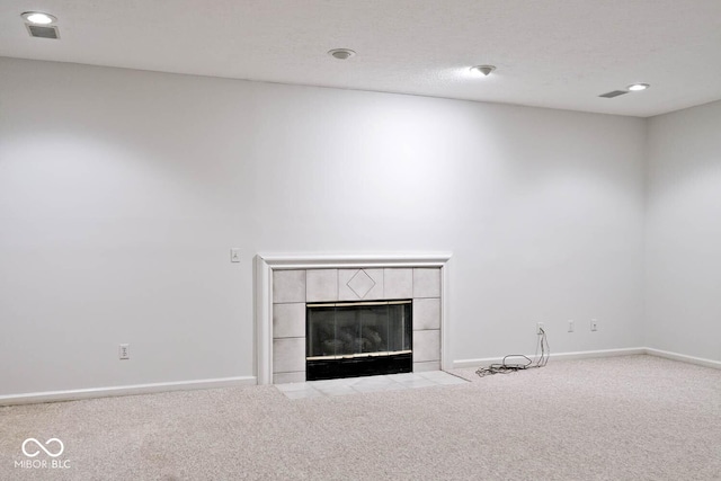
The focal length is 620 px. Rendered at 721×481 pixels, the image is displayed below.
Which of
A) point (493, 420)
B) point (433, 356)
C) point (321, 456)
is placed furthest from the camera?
point (433, 356)

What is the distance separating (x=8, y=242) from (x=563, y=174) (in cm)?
490

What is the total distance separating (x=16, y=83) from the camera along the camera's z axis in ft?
14.4

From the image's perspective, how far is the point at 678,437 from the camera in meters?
3.70

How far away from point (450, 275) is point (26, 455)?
3589 mm

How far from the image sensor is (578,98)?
566 centimetres

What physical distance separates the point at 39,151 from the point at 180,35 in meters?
1.45

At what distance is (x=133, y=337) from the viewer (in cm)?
470

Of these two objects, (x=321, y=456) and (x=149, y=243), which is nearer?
(x=321, y=456)

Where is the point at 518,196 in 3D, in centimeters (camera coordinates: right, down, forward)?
(152, -42, 595)

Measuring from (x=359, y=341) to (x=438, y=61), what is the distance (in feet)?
7.91

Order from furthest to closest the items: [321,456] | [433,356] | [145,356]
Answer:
[433,356]
[145,356]
[321,456]

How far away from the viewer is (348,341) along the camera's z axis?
5316 millimetres

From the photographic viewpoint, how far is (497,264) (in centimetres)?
587

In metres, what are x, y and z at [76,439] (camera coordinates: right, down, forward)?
(-1.66, 1.16, 3.61)

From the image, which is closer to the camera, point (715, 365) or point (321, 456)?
point (321, 456)

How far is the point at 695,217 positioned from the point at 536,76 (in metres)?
2.47

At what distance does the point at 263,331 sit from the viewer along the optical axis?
5.00 metres

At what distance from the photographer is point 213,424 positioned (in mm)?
3930

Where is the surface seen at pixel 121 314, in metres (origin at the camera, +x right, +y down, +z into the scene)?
(-1.81, 0.56, 4.67)

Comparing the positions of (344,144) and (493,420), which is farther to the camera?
(344,144)

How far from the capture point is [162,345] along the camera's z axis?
4.77m

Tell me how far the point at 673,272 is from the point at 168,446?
5146 mm
